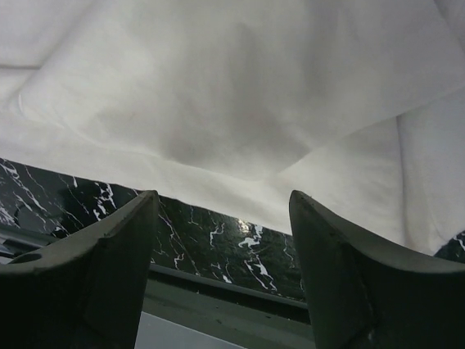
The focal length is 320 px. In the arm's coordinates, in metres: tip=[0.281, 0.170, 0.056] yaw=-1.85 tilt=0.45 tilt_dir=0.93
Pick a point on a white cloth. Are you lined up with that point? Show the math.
White cloth: at (226, 83)
Where the gripper would land: (256, 141)
Offset right in the image: about -0.018 m
Offset up in the image: about 0.033 m
Image right, in the arm's axes = (cos(yaw), sin(yaw)) = (cos(-1.85), sin(-1.85)) = (-0.276, -0.961)
Image up, in the arm's axes = (-sin(yaw), cos(yaw)) = (0.961, -0.276)
Move = offset right * image right + offset up * image up = -0.018 * (-0.276, -0.961) + 0.033 * (0.961, -0.276) = (0.037, 0.008) m
Target = tip + move = (0.281, 0.170) + (0.037, 0.008) = (0.318, 0.178) m
Distance to move = sqrt(0.037^2 + 0.008^2) = 0.038 m
Lined up (within 0.02 m)? 0.038 >= 0.02, so no
